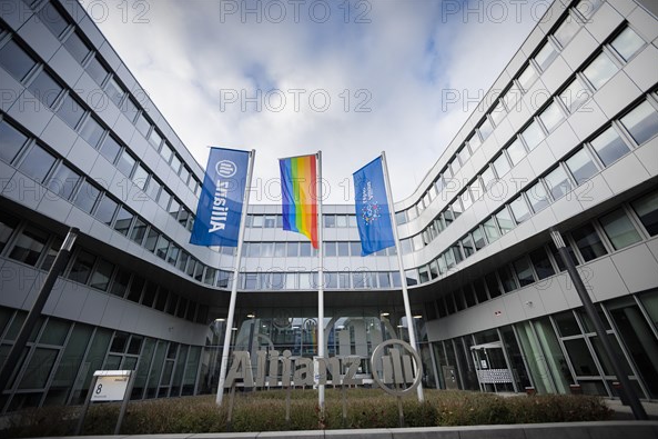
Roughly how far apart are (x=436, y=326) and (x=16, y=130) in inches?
1073

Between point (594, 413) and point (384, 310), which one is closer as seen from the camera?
point (594, 413)

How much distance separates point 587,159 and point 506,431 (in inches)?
455

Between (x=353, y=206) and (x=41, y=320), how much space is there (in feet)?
75.2

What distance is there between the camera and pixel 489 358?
59.4 feet

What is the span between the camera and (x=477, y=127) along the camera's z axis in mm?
19924

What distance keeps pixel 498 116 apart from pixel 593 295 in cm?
1108

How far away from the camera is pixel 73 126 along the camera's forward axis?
13.5 meters

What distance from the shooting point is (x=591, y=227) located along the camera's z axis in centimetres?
1245

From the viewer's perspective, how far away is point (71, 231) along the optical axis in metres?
9.14

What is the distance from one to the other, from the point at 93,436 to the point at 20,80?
12658 mm

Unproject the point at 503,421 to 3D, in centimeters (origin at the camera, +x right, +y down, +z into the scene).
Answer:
(433, 502, 742)

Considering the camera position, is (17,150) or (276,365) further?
(17,150)

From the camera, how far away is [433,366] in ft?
77.9

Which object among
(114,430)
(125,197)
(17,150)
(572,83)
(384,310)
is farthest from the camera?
(384,310)

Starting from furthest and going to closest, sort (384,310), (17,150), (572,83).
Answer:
(384,310)
(572,83)
(17,150)

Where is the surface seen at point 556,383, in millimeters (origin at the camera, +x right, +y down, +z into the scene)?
(10545, 7619, 13840)

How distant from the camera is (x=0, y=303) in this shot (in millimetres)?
10214

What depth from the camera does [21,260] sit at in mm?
11076

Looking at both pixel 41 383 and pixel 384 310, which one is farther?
pixel 384 310

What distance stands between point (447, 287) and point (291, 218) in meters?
14.6

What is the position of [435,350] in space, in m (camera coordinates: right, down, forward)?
(8.67, 10.67, 24.29)

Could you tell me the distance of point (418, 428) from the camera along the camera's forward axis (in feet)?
22.3
